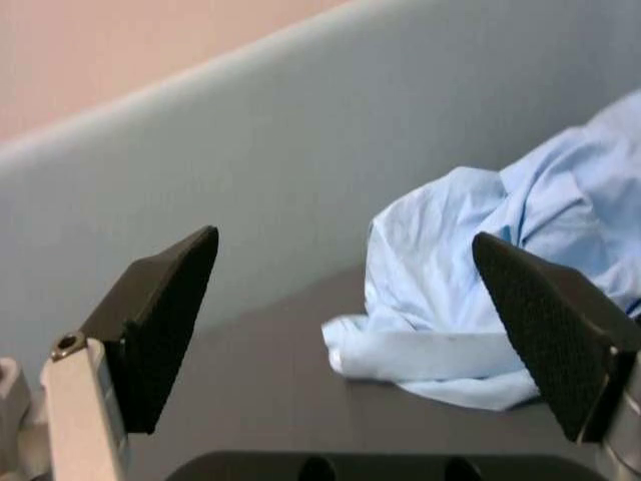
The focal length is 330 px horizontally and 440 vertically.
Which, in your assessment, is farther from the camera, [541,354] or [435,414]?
[435,414]

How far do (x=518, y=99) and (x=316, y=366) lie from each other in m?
0.563

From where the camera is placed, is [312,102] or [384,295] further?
[312,102]

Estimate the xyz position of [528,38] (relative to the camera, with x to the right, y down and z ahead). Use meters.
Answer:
(0.396, -0.287, 0.605)

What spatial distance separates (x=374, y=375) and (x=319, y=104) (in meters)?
0.421

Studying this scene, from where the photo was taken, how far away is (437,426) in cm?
29.6

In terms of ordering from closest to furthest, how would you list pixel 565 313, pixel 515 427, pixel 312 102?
pixel 565 313, pixel 515 427, pixel 312 102

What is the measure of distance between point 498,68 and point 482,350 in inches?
20.00

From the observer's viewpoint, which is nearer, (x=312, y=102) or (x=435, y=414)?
(x=435, y=414)

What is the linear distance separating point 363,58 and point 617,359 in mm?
620

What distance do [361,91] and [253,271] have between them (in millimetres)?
344

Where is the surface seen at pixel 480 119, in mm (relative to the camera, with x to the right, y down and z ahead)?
(327, -185, 650)

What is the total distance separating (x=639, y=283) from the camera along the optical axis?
0.310 metres

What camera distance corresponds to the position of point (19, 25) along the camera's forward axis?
0.411 m

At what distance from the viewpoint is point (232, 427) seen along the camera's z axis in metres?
0.361

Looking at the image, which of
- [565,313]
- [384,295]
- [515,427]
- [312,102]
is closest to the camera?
[565,313]

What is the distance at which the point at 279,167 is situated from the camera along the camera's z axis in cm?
64.9

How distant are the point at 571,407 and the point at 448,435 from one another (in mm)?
233

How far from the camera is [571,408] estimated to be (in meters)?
0.082

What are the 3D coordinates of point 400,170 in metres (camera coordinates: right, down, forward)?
(0.168, -0.109, 0.663)

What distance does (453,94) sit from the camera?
642mm

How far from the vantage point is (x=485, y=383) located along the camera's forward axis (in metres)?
0.299

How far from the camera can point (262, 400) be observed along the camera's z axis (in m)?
0.381
